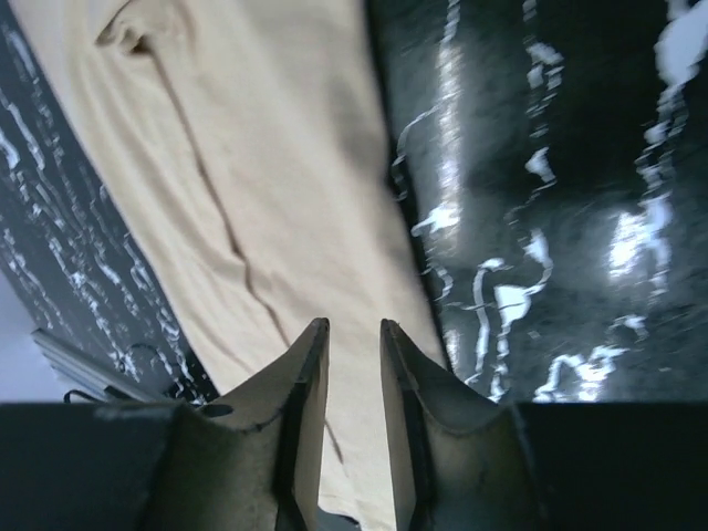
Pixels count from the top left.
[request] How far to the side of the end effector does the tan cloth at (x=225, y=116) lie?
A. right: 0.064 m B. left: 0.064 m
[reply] B. left: 0.064 m
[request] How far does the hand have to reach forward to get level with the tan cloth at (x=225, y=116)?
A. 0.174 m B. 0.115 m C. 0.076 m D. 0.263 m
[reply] B. 0.115 m
